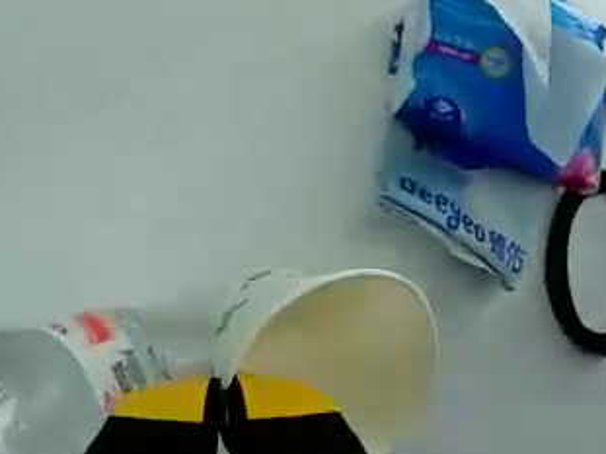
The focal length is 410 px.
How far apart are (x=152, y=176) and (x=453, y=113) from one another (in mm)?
162

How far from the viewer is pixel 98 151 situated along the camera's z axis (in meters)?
0.21

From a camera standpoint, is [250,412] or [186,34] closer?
[250,412]

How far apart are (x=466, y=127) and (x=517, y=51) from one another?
4.8 cm

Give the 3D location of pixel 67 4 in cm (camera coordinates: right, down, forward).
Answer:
(-15.7, -15.1, 21.8)

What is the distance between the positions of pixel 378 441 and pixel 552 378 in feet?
0.59

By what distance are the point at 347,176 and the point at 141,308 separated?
0.436 feet

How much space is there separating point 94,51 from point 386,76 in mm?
183

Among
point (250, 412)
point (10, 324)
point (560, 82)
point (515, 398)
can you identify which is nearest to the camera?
point (250, 412)

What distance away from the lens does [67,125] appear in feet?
0.69

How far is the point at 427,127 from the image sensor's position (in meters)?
0.20

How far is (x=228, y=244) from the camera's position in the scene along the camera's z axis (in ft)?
0.70

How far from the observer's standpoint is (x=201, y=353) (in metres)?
0.21

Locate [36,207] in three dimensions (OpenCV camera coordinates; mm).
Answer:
(-154, -8, 203)

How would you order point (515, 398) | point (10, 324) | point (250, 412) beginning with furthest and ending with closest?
1. point (515, 398)
2. point (10, 324)
3. point (250, 412)

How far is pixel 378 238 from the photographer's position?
224mm

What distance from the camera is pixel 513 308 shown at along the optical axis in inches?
9.04

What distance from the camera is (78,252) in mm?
204

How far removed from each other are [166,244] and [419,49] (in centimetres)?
16.3

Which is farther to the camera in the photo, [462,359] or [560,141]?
[462,359]

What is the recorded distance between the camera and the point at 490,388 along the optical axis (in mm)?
223

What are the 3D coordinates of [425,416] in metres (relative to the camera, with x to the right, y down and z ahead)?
(0.075, 0.110, 0.217)

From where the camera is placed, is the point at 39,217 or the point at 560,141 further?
the point at 39,217
